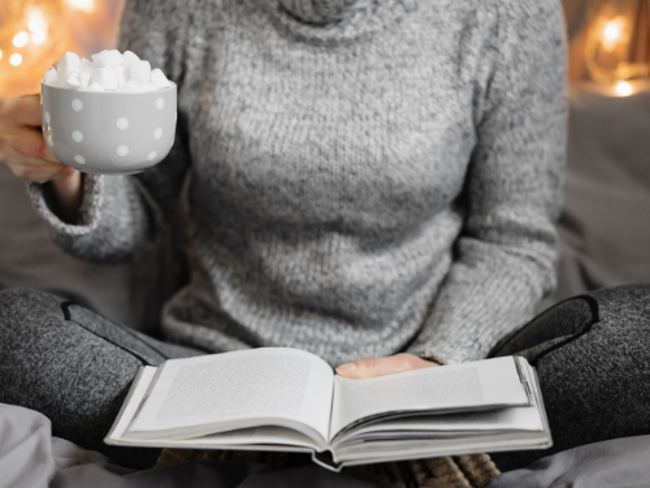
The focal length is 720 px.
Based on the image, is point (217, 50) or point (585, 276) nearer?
point (217, 50)

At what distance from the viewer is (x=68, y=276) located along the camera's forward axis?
1.07 m

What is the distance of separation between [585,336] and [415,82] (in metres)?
0.35

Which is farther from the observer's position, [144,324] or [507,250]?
[144,324]

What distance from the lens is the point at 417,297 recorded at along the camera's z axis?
0.96m

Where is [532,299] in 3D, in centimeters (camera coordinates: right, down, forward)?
(27, 7, 94)

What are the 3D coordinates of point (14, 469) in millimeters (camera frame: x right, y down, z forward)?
(-277, 201, 635)

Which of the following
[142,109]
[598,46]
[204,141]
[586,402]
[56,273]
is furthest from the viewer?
[598,46]

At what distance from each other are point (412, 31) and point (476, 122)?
14cm

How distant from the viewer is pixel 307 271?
2.95 feet

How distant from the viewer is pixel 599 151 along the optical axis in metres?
1.16

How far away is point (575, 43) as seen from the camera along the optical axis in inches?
54.9

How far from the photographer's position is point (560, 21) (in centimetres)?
92

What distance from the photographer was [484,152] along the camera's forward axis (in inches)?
36.6

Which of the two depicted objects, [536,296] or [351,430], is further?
[536,296]

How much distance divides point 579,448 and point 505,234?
0.32 metres

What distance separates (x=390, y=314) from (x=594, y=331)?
0.28 meters

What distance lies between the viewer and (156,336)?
1132 mm

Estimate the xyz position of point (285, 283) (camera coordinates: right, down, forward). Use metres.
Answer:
(-0.05, 0.05, 0.90)

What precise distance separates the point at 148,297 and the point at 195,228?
18 centimetres

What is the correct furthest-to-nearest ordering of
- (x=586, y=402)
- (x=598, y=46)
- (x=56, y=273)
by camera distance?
(x=598, y=46) → (x=56, y=273) → (x=586, y=402)

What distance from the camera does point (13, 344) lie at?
742 mm

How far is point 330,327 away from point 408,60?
1.13 ft
